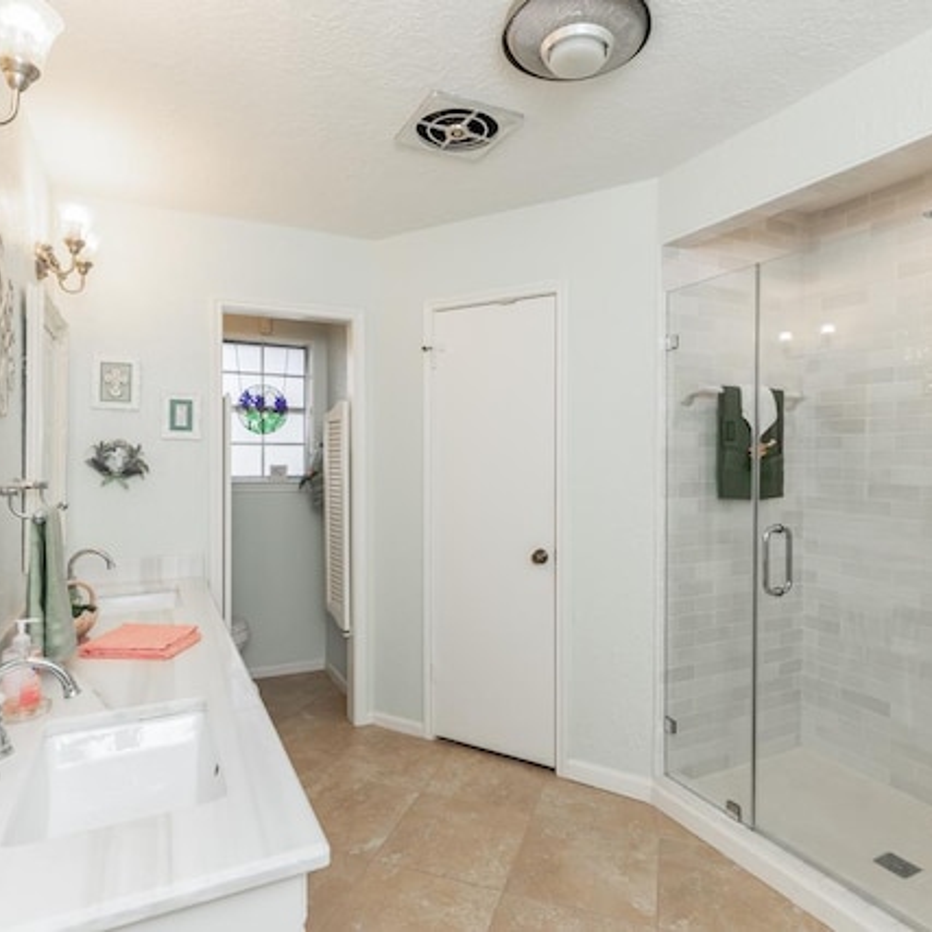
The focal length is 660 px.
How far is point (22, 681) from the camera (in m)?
1.319
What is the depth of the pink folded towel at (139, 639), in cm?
180.9
